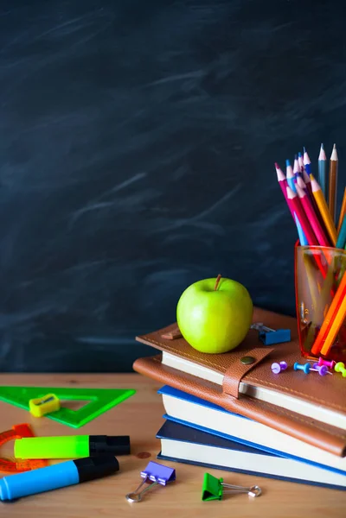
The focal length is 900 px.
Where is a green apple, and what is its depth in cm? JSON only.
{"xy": [214, 314], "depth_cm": 88.5}
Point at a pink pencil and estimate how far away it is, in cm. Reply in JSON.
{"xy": [312, 217], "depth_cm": 86.0}
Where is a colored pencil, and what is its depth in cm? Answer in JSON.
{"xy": [333, 184], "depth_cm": 88.9}
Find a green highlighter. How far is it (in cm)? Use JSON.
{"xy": [72, 446], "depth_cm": 87.8}
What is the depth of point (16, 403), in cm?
98.7
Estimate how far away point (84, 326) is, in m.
1.07
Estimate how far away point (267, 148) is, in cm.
99.5
